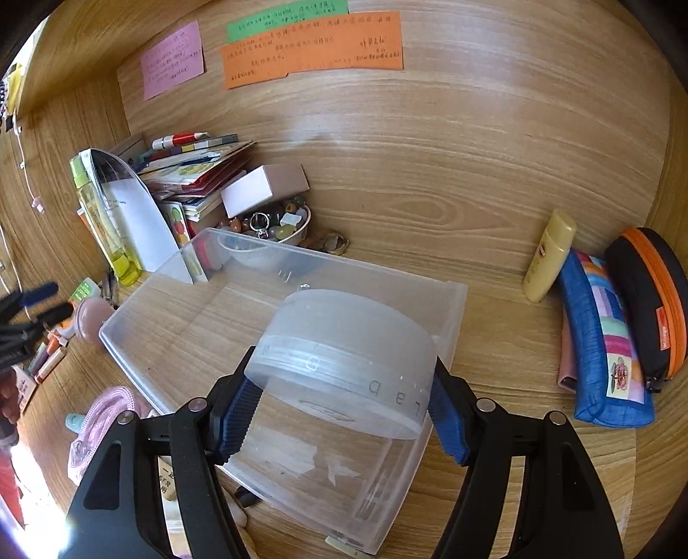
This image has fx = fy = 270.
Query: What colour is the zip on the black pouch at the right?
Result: Orange
Query: how far between the spot at pixel (358, 434) and the frosted round jar at (344, 356)
Give it in centimetres. Roughly is fine. Reply in plain English.
Result: Somewhere around 13 centimeters.
Query: Need depth of the spot at pixel (358, 434) from the camera. Give it in centimetres. Roughly is fine. Reply in plain English.
Result: 17 centimeters.
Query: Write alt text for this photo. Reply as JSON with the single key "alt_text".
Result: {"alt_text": "A black two-fingered gripper holds a translucent round container above a clear plastic box on a cluttered wooden desk."}
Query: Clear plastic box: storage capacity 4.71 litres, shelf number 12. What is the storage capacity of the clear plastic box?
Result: 4.71 litres
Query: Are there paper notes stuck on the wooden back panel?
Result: Yes, there are paper notes stuck on the panel.
Query: For the spot at pixel (151, 209) and the frosted round jar at (344, 356), whose distance to the camera is larger? Reply in plain English.
Result: It's the spot at pixel (151, 209).
Query: What's the range from the camera to the spot at pixel (248, 138), in centimetres? Roughly is fine. Reply in plain English.
Result: 28 centimeters from the camera.
